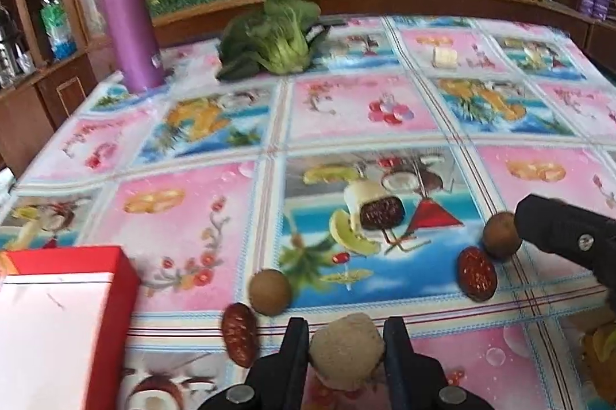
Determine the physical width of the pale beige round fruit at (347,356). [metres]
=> Roughly 0.025 metres.
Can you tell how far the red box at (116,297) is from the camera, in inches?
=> Roughly 6.1 inches.
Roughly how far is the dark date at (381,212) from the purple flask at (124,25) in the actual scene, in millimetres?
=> Roughly 421 millimetres.
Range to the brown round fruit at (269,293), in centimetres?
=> Roughly 16.0 centimetres.
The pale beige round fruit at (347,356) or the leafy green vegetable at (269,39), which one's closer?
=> The pale beige round fruit.
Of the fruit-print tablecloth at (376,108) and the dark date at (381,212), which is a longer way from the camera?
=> The fruit-print tablecloth.
